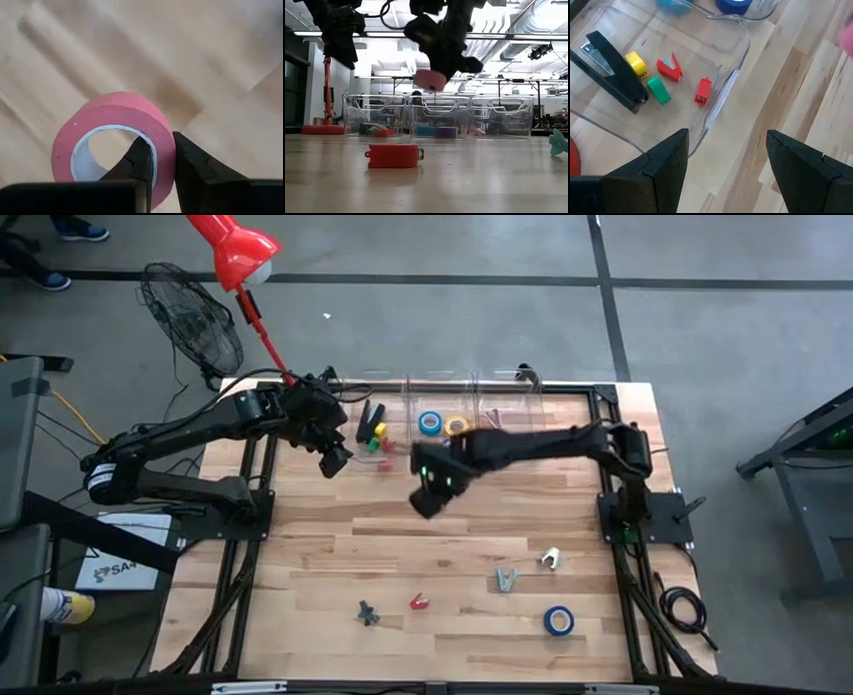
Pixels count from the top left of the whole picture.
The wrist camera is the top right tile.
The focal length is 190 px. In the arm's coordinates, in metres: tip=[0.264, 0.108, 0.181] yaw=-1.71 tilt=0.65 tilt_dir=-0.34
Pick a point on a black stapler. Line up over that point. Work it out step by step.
Black stapler: at (610, 62)
Spot straight below the gripper: (700, 155)
Offset right in the image ≈ -0.128 m
Offset up in the image ≈ 0.117 m
Image right, in the arm's axes = (cos(yaw), sin(yaw)) = (cos(-1.71), sin(-1.71)) = (-0.139, -0.990)
Image up, in the arm's axes = (-sin(yaw), cos(yaw)) = (0.990, -0.139)
Move = offset right × image right + offset up × image up = -0.128 × (-0.139, -0.990) + 0.117 × (0.990, -0.139) = (0.134, 0.110) m
Goal = tip + move = (0.264, 0.108) + (0.134, 0.110) = (0.398, 0.218) m
Length of the move = √(0.134² + 0.110²) = 0.173 m
Lined up already (within 0.02 m)? 0.173 ≥ 0.02, so no
